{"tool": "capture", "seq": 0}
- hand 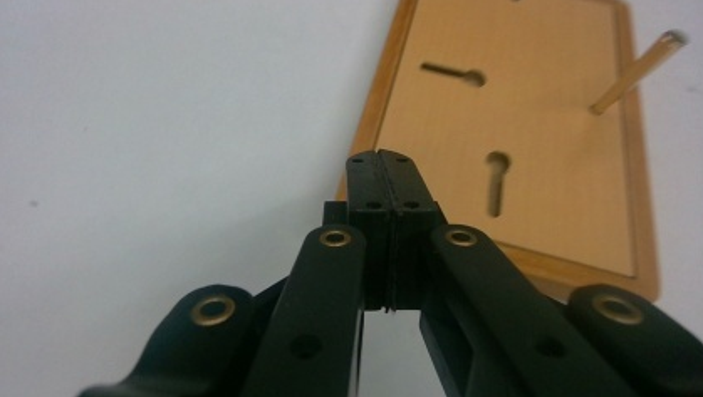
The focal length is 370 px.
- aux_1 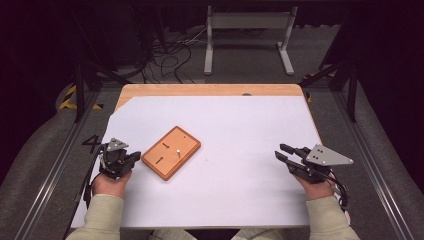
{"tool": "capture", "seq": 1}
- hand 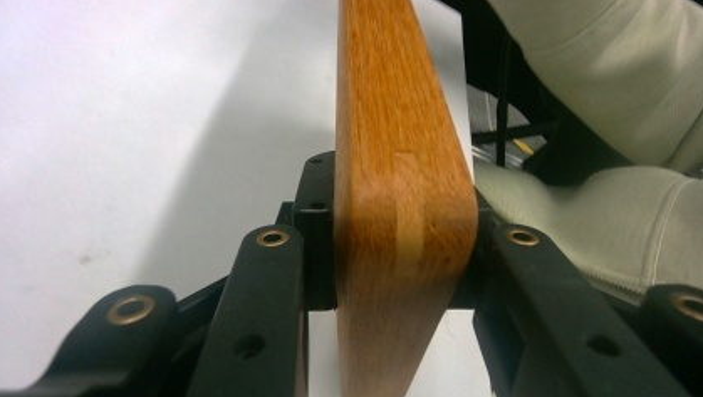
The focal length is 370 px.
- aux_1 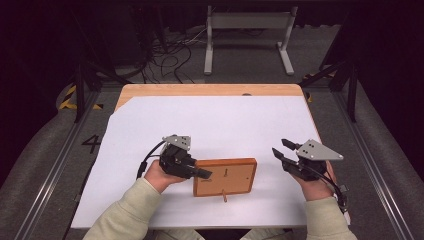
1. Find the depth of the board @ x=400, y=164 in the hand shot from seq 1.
From where the picture was taken, the board @ x=400, y=164 in the hand shot from seq 1 is about 3 inches away.
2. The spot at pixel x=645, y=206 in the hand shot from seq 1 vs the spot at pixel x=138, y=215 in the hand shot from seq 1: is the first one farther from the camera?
Yes
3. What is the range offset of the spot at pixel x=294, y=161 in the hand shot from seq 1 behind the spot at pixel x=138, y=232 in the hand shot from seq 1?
The distance from the camera to the spot at pixel x=294, y=161 in the hand shot from seq 1 minus the distance to the spot at pixel x=138, y=232 in the hand shot from seq 1 comes out to 2 inches.
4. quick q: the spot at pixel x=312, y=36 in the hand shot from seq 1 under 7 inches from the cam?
No
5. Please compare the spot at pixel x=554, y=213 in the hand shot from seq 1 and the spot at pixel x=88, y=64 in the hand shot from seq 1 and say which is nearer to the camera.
The nearer to the camera, of the spot at pixel x=554, y=213 in the hand shot from seq 1 and the spot at pixel x=88, y=64 in the hand shot from seq 1, is the spot at pixel x=88, y=64 in the hand shot from seq 1.
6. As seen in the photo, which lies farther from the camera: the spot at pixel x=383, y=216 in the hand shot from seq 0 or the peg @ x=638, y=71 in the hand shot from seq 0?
Of the spot at pixel x=383, y=216 in the hand shot from seq 0 and the peg @ x=638, y=71 in the hand shot from seq 0, the camera is farther from the peg @ x=638, y=71 in the hand shot from seq 0.
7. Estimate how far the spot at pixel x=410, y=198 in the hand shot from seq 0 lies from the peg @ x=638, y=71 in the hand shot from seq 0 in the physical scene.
The estimated distance from the spot at pixel x=410, y=198 in the hand shot from seq 0 to the peg @ x=638, y=71 in the hand shot from seq 0 is 5 inches.
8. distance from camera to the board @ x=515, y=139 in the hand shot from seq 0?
The estimated depth of the board @ x=515, y=139 in the hand shot from seq 0 from the camera is 6 inches.
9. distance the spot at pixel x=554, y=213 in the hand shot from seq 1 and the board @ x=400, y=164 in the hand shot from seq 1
A straight line from the spot at pixel x=554, y=213 in the hand shot from seq 1 to the board @ x=400, y=164 in the hand shot from seq 1 would be 12 inches long.
